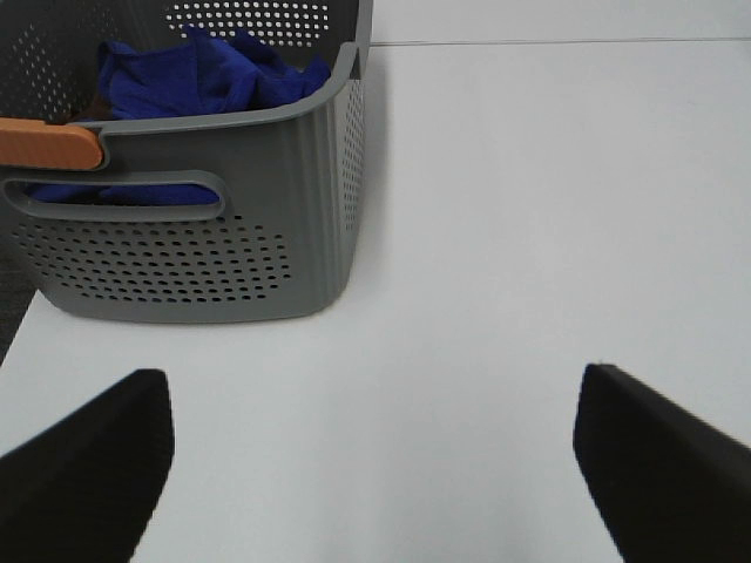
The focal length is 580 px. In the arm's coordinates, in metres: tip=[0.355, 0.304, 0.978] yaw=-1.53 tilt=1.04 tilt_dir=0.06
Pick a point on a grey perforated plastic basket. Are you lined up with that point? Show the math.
Grey perforated plastic basket: pixel (188, 258)
Going straight down, the gripper lands: below the image
Gap right in the image: about -0.117 m
Gap up in the image: about 0.175 m
Image right, in the arm's axes = (cos(yaw), sin(yaw)) = (cos(-1.53), sin(-1.53)) = (0.041, -0.999)
Image up, in the arm's axes = (-sin(yaw), cos(yaw)) = (0.999, 0.041)
Move = gap right * image right + gap up * image up = -0.117 * (0.041, -0.999) + 0.175 * (0.999, 0.041) = (0.170, 0.124) m
Target = tip + move = (0.355, 0.304) + (0.170, 0.124) = (0.525, 0.428) m
Distance to move = sqrt(0.170^2 + 0.124^2) = 0.210 m
Lined up (within 0.02 m)? 0.210 >= 0.02, so no
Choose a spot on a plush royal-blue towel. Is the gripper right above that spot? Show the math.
Plush royal-blue towel: pixel (200, 70)
Going straight down, the gripper lands: below the image
Gap right in the image: about -0.132 m
Gap up in the image: about 0.335 m
Image right, in the arm's axes = (cos(yaw), sin(yaw)) = (cos(-1.53), sin(-1.53)) = (0.041, -0.999)
Image up, in the arm's axes = (-sin(yaw), cos(yaw)) = (0.999, 0.041)
Move = gap right * image right + gap up * image up = -0.132 * (0.041, -0.999) + 0.335 * (0.999, 0.041) = (0.329, 0.146) m
Target = tip + move = (0.355, 0.304) + (0.329, 0.146) = (0.684, 0.450) m
Distance to move = sqrt(0.329^2 + 0.146^2) = 0.360 m
Lined up (within 0.02 m)? 0.360 >= 0.02, so no
